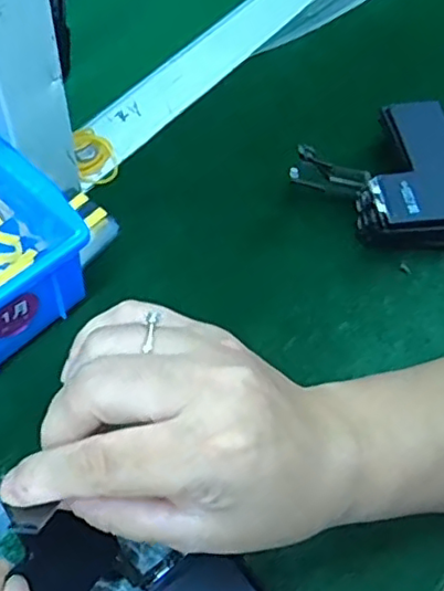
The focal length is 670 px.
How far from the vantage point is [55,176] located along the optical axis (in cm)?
40.7

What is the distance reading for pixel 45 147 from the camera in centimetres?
38.9

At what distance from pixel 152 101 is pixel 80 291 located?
181 mm

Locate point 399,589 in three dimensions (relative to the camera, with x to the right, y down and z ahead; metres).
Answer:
(0.082, 0.136, 0.309)

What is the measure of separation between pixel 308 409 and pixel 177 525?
6.2cm

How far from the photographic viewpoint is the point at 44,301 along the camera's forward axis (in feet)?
1.15

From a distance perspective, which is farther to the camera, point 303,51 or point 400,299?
point 303,51

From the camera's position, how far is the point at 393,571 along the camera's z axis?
12.34 inches

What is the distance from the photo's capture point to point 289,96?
0.51 meters

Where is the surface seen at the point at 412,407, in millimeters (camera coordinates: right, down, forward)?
(75, 45, 268)

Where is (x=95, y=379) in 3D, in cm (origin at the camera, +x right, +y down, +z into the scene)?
(-3.9, 2.6, 20.5)

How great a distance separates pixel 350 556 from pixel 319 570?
0.055 ft

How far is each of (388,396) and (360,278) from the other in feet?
0.48

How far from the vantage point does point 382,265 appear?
41.3 cm

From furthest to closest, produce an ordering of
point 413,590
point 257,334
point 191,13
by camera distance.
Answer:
point 191,13 > point 257,334 > point 413,590

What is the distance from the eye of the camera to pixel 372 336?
386 millimetres

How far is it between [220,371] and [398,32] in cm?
45.7

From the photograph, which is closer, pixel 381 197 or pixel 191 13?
pixel 381 197

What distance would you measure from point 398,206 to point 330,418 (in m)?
0.18

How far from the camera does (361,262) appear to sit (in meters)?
0.41

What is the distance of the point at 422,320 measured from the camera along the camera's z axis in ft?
1.28

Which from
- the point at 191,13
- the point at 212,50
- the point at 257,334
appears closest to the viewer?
the point at 257,334

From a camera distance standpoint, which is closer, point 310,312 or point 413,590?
point 413,590
